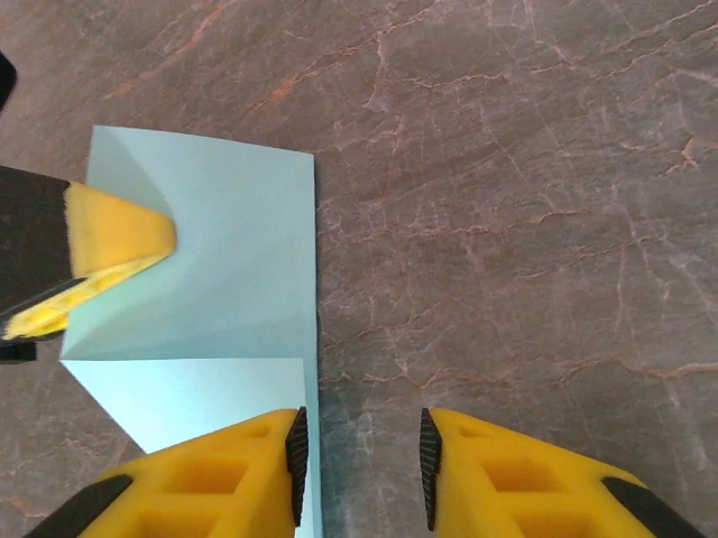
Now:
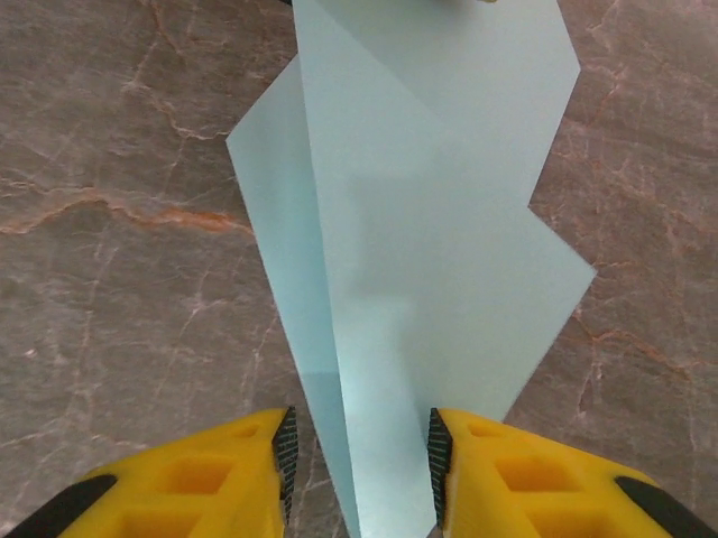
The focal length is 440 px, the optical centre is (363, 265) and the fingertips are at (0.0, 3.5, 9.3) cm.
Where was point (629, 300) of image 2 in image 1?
[445, 338]
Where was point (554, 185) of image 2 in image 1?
[366, 269]
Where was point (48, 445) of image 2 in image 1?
out of view
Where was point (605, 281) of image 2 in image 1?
[422, 331]
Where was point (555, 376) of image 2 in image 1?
[398, 432]
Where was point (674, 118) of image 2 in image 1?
[453, 134]
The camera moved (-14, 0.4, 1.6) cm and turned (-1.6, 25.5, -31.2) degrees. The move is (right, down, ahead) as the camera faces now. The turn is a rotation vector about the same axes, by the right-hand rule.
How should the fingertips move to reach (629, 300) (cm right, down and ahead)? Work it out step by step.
In image 1: (445, 338)
Lens distortion: small
Without the rotation = (445, 338) rotated by (1.6, -25.5, 31.2) degrees = (207, 307)
Parallax in x = 207 − 629 = -422 px
Pixels from centre = 207 − 363 = -156 px
Depth = (focal length × move right − pixels from centre × move ahead) ÷ parallax = (440 × (-14) − (-156) × 1.6) ÷ (-422) = (-6160 − (-249.6)) ÷ (-422) = -5910.4 ÷ (-422) = 14.0 cm
Right of the camera = (x − centre x) × depth ÷ focal length = (629 − 363) × 14.0 ÷ 440 = 8.5 cm
Down from the camera = (y − centre y) × depth ÷ focal length = (300 − 265) × 14.0 ÷ 440 = 1.1 cm
Offset = (right, down, depth) − fingertips = (8.5, 1.1, 14.0) − (0.0, 3.5, 9.3) = (8.5, -2.4, 4.7) cm
Between the fingers? no
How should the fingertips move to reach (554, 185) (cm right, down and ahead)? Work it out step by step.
In image 1: (366, 269)
Lens distortion: small
Without the rotation = (366, 269) rotated by (1.6, -25.5, 31.2) degrees = (168, 202)
Parallax in x = 168 − 554 = -386 px
Pixels from centre = 168 − 363 = -195 px
Depth = (focal length × move right − pixels from centre × move ahead) ÷ parallax = (440 × (-14) − (-195) × 1.6) ÷ (-386) = (-6160 − (-312)) ÷ (-386) = -5848 ÷ (-386) = 15.2 cm
Right of the camera = (x − centre x) × depth ÷ focal length = (554 − 363) × 15.2 ÷ 440 = 6.6 cm
Down from the camera = (y − centre y) × depth ÷ focal length = (185 − 265) × 15.2 ÷ 440 = -2.8 cm
Offset = (right, down, depth) − fingertips = (6.6, -2.8, 15.2) − (0.0, 3.5, 9.3) = (6.6, -6.3, 5.9) cm
Between the fingers? no
